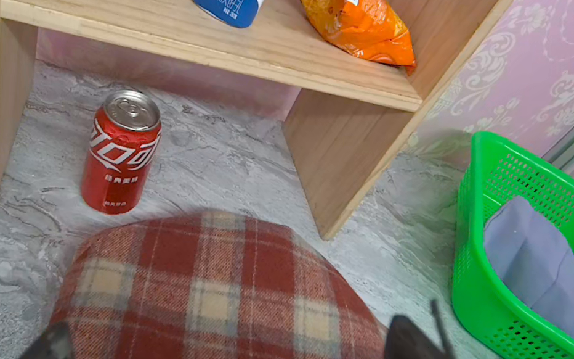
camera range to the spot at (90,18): 269 millimeters
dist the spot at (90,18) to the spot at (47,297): 229 millimeters
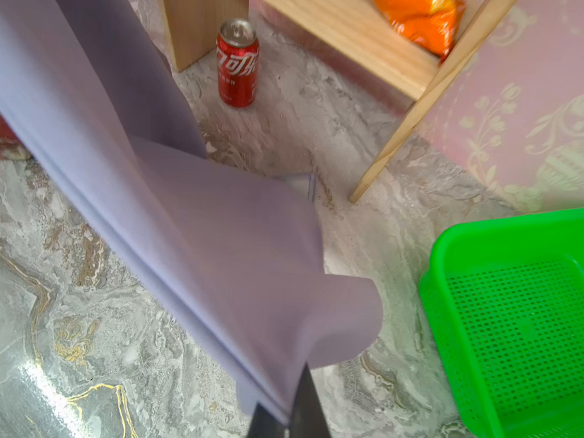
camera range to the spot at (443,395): 376 millimeters
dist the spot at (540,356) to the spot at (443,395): 174 millimeters
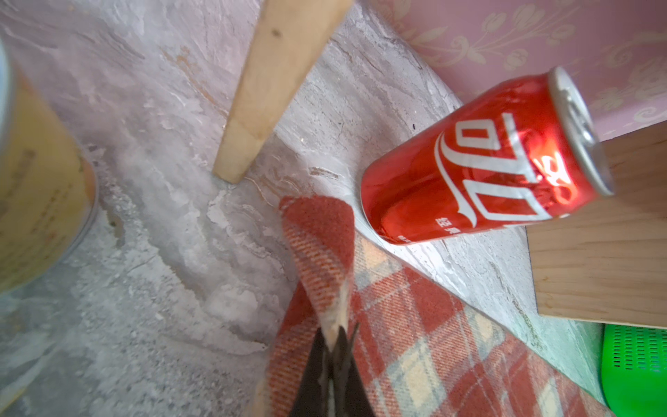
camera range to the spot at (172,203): 113 millimeters
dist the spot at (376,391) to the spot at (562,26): 367 millimeters
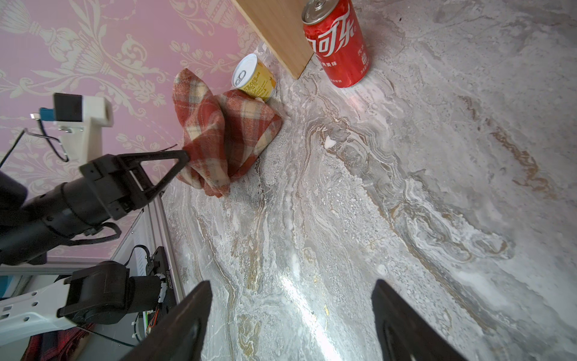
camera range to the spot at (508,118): 205 millimeters
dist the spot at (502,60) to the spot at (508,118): 69 millimeters
